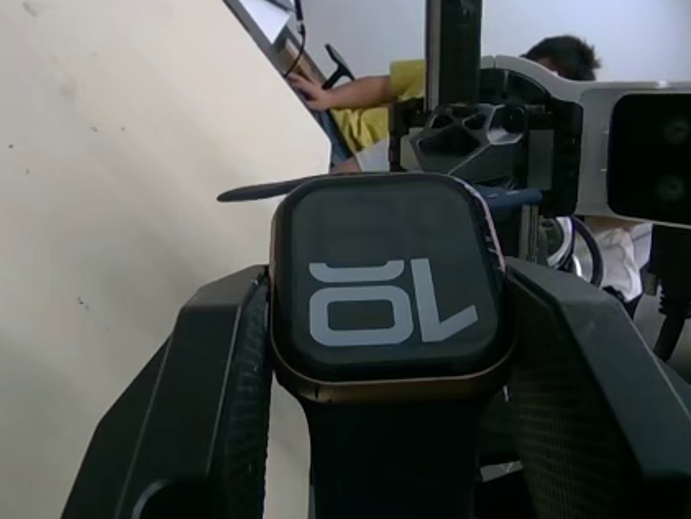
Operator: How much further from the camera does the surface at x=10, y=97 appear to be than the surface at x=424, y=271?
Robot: 17.5cm.
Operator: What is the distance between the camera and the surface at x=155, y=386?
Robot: 7.0cm.
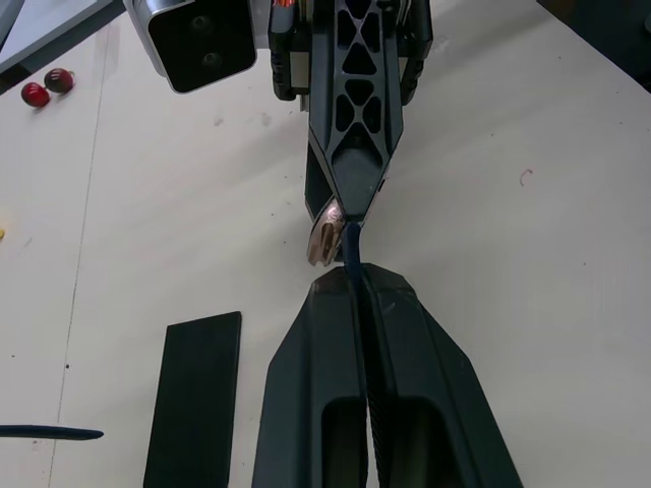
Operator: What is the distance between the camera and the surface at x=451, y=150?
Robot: 24.4cm.
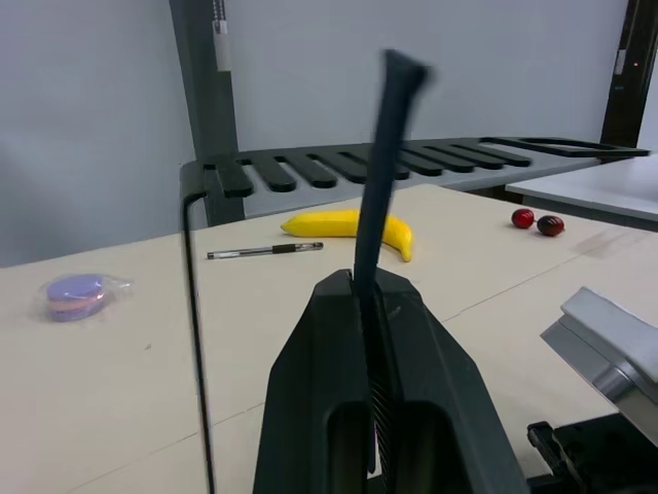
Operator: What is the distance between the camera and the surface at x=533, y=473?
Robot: 22.0cm.
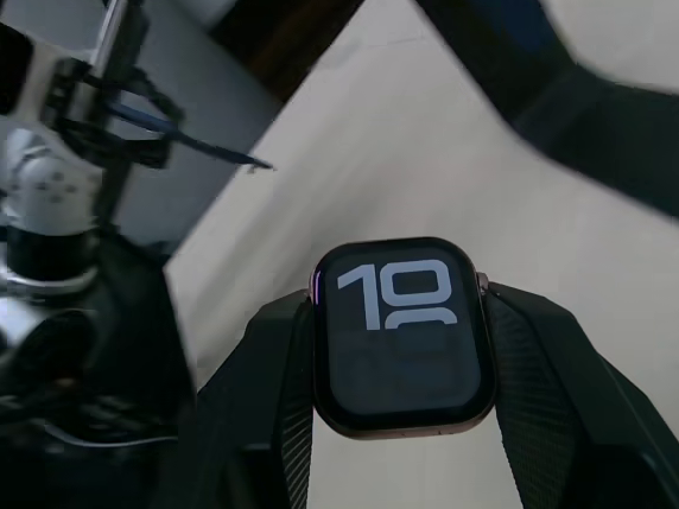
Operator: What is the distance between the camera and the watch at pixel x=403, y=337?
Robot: 8.7cm.
